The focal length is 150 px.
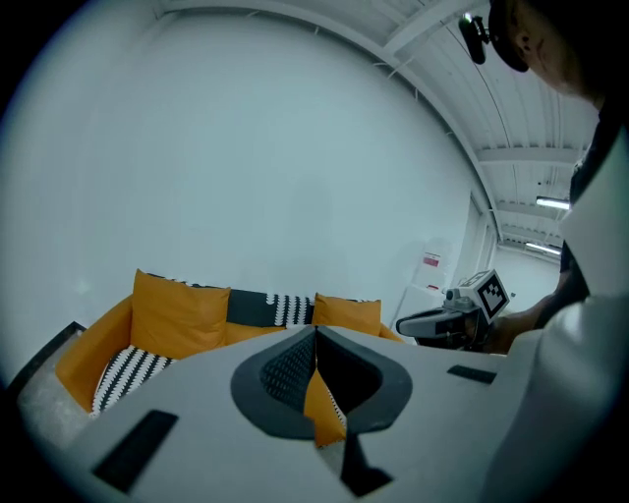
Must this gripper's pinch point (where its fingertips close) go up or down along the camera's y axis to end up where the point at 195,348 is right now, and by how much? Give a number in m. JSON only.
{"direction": "down", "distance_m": 0.370}

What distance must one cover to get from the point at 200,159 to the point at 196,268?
58.7 cm

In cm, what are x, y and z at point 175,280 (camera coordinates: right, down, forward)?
(-76.6, 15.9, 64.9)

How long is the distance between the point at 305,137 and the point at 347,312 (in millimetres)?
1066

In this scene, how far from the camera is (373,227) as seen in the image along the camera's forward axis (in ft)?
3.331

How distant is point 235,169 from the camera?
67.2 cm

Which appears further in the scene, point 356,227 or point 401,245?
point 401,245

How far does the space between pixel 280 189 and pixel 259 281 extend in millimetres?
536

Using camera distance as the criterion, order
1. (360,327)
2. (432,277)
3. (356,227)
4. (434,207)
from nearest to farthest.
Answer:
(360,327) → (356,227) → (432,277) → (434,207)

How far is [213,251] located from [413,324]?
0.872m

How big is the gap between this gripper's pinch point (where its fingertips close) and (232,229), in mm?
775

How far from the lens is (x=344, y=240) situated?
3.132 feet

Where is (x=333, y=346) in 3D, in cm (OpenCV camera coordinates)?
(1.3, 5.8, 8.2)

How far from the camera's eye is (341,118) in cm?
78.8

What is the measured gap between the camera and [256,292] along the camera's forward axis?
81.9 cm

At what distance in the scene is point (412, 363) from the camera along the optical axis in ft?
0.158

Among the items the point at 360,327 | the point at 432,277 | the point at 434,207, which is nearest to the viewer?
the point at 360,327

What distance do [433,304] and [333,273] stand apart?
2.936ft

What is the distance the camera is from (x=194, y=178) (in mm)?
604

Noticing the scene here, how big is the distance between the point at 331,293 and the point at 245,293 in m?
0.556

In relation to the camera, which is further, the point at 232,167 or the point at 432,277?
the point at 432,277

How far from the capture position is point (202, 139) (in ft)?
1.874

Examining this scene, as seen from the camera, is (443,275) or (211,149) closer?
(211,149)

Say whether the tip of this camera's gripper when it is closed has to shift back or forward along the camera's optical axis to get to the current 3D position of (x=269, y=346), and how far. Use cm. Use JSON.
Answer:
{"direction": "back", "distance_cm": 3.6}

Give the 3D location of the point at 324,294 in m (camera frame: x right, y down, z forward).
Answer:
(0.080, 0.286, 0.982)

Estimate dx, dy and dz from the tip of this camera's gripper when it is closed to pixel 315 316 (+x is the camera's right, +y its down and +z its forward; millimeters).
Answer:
(9, 314, 691)

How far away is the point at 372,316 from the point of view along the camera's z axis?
87.7 cm
